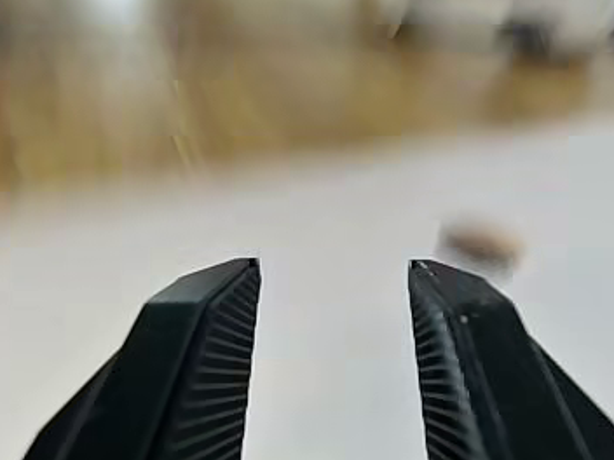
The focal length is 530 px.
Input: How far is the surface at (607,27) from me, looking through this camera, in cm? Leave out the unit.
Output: 62.5
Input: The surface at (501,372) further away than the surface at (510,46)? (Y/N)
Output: N.
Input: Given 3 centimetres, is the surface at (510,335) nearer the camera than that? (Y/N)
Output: N.
